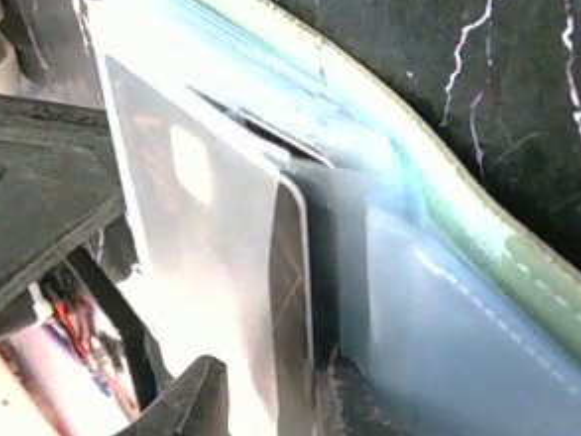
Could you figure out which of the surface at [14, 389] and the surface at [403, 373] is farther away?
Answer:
The surface at [14, 389]
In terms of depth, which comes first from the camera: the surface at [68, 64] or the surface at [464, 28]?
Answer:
The surface at [464, 28]
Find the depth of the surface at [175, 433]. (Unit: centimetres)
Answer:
Approx. 10.8 centimetres
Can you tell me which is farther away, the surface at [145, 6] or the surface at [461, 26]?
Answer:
The surface at [145, 6]
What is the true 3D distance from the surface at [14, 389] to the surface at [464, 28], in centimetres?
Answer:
Approx. 74.6 centimetres
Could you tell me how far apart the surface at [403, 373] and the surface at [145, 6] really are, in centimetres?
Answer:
Approx. 7.7 centimetres
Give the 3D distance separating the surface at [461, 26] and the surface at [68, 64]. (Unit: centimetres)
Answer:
Approx. 16.6 centimetres
